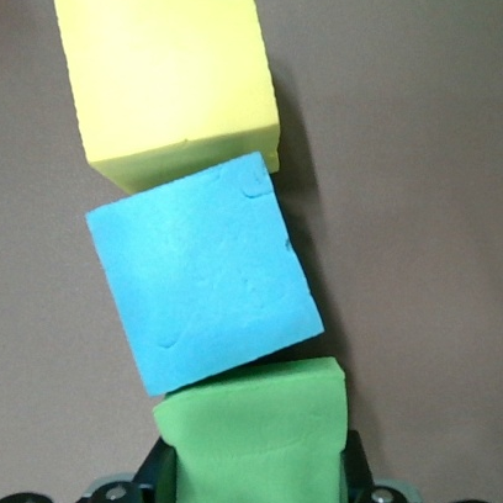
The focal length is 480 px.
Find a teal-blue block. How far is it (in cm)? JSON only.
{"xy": [211, 295], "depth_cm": 14.8}
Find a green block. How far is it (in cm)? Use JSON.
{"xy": [258, 433], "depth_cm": 13.8}
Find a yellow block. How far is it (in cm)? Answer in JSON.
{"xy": [170, 75], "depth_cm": 14.9}
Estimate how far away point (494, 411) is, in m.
0.210
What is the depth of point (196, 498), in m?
0.136
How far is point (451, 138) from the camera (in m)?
0.213
